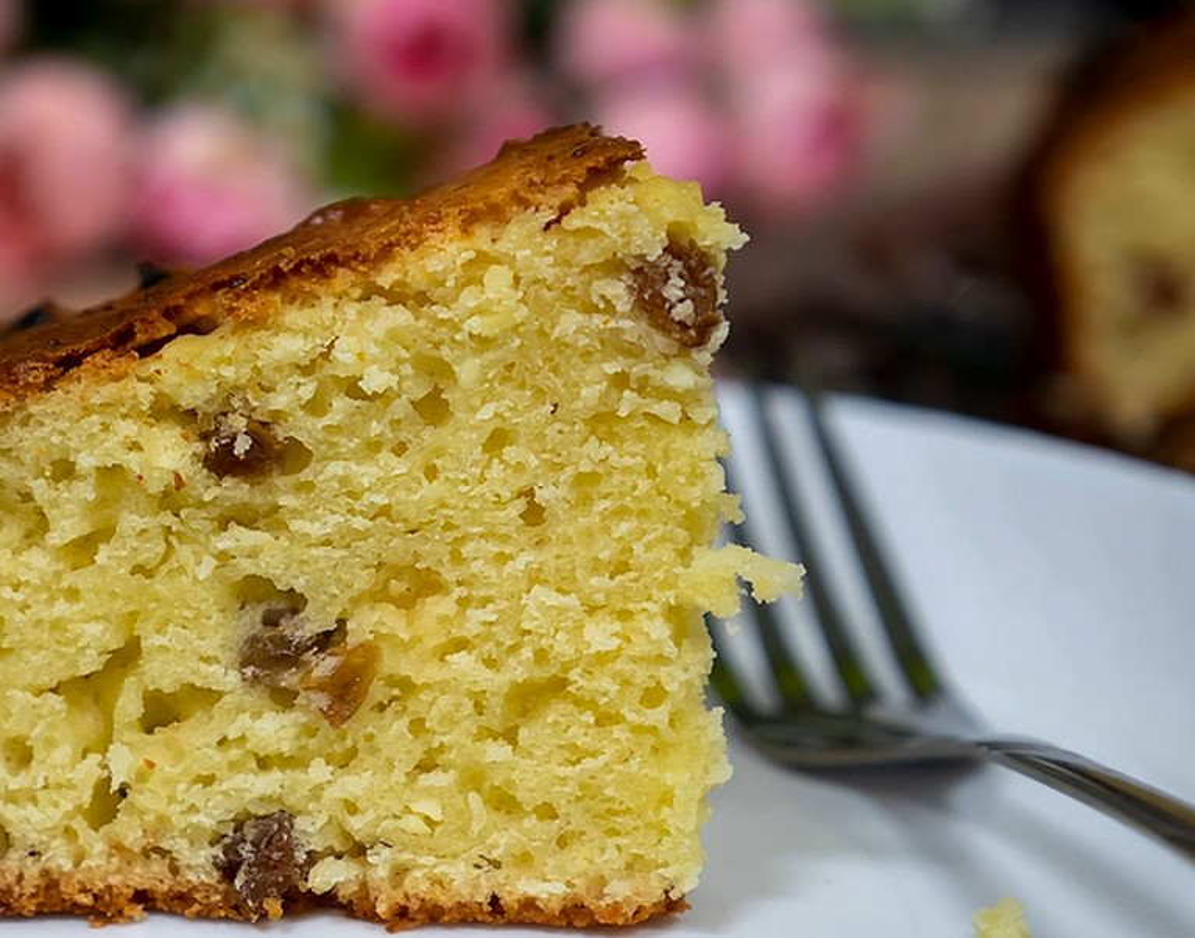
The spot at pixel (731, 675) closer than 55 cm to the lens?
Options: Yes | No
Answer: Yes
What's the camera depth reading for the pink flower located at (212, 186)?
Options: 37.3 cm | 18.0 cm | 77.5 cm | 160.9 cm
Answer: 37.3 cm
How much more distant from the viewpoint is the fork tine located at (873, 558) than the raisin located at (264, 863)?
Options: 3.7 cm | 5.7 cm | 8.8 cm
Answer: 5.7 cm
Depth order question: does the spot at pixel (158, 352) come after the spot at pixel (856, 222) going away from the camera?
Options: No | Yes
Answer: No
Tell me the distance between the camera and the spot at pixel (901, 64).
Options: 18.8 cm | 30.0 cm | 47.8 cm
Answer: 47.8 cm
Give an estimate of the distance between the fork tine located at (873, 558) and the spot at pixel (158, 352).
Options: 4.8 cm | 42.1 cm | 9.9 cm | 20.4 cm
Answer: 9.9 cm
